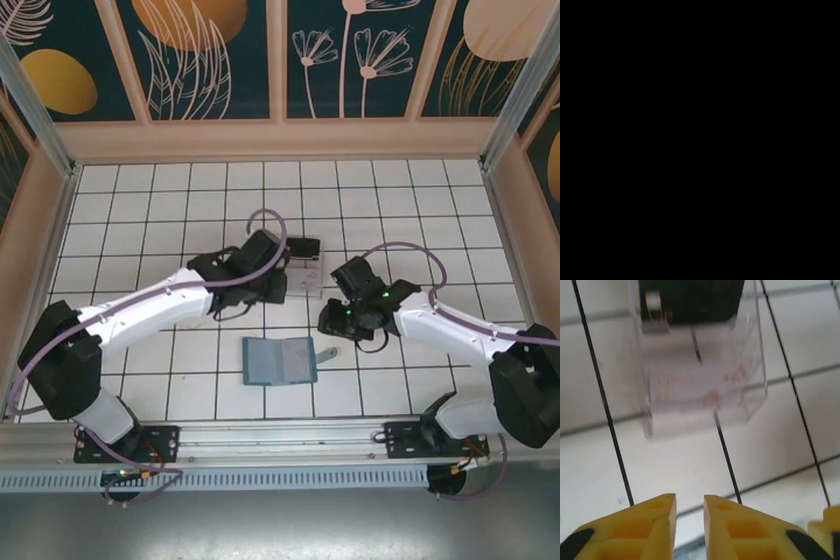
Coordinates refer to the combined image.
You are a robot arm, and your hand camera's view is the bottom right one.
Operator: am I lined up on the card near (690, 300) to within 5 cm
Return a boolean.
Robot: false
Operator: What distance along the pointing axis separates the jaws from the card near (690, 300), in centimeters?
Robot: approximately 13.6 cm
